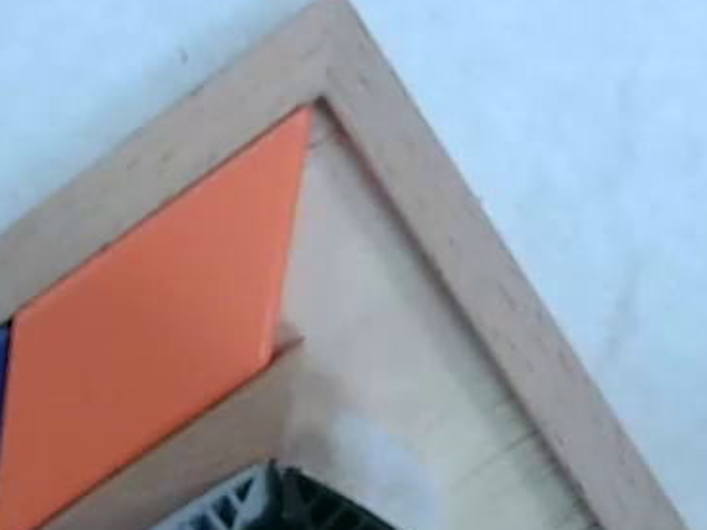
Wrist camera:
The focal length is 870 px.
Prompt: 7 in: is the point at (4, 415) farther than that from the camera?
Response: no

Prompt: Could you estimate how far the point at (47, 181) is from the camera? Tell me briefly.
Response: About 4.9 in.

Prompt: What's the camera depth reading for the point at (535, 388)? Tell me briefly.
Response: It's about 5.0 in away.

Prompt: What's the straight distance from the point at (535, 388) over to the point at (404, 110)? Tell me briefly.
Response: The distance is about 1.8 in.

Prompt: So how far away from us is the point at (404, 110) in this picture? Tell me briefly.
Response: About 4.9 in from the camera.

